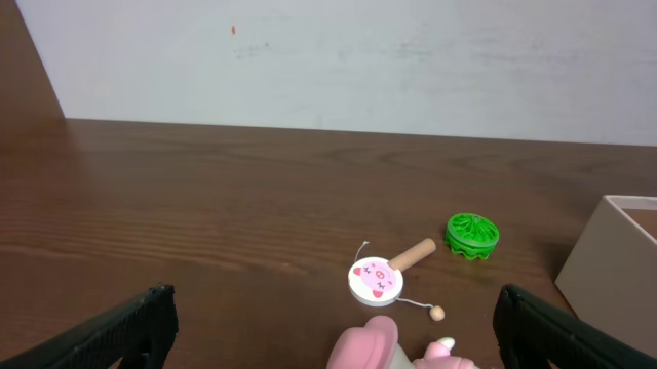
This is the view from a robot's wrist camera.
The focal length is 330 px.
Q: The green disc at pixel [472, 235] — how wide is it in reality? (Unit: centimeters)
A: 5.0 centimeters wide.
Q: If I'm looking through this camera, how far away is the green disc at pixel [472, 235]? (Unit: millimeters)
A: About 340 millimeters.
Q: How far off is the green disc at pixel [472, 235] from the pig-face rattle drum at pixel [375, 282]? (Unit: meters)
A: About 0.118 meters apart.
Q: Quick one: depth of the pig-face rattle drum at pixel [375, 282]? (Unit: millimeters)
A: Approximately 301 millimeters.
